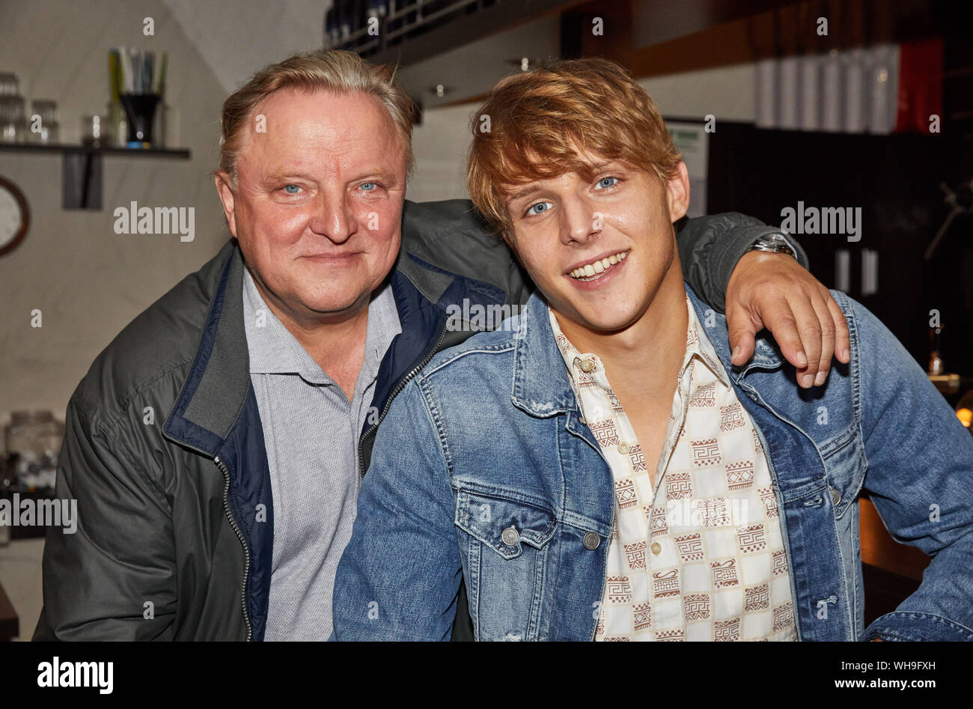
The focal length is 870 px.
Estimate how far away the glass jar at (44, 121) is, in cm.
279.7
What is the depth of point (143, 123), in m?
2.844
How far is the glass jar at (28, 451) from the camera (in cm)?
273.2
